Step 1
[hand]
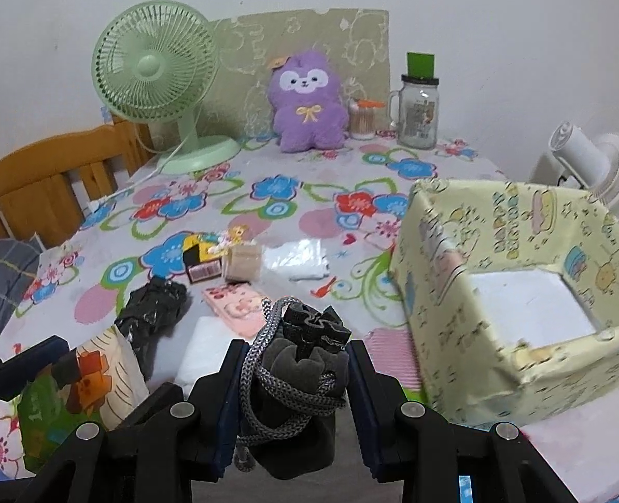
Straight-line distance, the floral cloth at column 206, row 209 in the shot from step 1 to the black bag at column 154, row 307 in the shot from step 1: 22.0 centimetres.
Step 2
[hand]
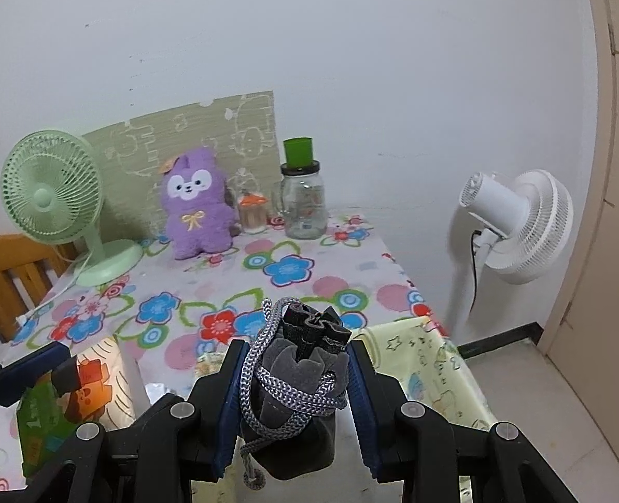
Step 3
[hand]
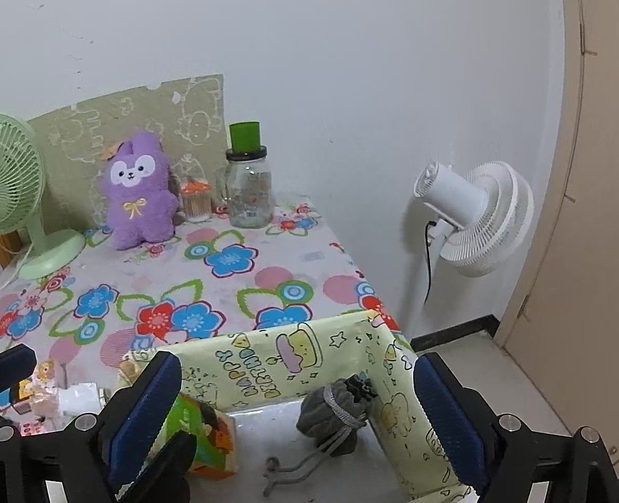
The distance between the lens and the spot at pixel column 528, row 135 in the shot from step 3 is 81.3 centimetres.
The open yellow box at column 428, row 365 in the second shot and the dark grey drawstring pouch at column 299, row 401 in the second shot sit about 18.5 centimetres from each other.
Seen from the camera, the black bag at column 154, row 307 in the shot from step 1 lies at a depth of 22.6 centimetres.
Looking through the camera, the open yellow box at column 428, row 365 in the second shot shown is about 24.1 centimetres away.
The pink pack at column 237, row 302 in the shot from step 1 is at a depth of 24.4 centimetres.
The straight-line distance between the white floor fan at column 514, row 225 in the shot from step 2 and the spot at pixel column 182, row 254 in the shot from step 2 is 71.3 centimetres.
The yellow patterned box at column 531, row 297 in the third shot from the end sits 23.7 centimetres from the camera.
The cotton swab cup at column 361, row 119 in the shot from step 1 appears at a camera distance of 59.5 centimetres.
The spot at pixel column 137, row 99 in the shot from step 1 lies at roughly 42.0 centimetres from the camera.
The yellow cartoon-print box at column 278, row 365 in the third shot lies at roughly 23.1 centimetres from the camera.
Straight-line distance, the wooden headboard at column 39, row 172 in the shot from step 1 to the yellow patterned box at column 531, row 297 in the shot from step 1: 108.9 centimetres.
